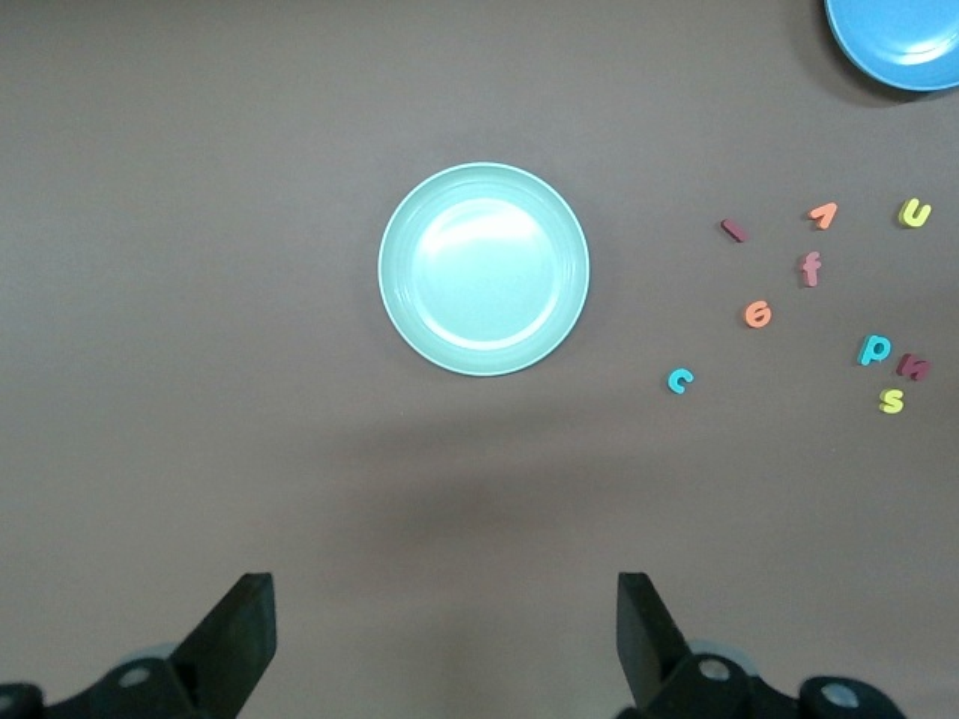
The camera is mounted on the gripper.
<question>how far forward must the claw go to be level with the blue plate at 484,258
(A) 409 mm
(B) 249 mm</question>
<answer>A</answer>
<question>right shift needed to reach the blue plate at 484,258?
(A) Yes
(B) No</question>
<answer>A</answer>
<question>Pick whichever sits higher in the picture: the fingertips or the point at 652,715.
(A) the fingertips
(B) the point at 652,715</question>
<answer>A</answer>
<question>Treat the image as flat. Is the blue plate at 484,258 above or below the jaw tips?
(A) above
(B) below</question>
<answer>A</answer>
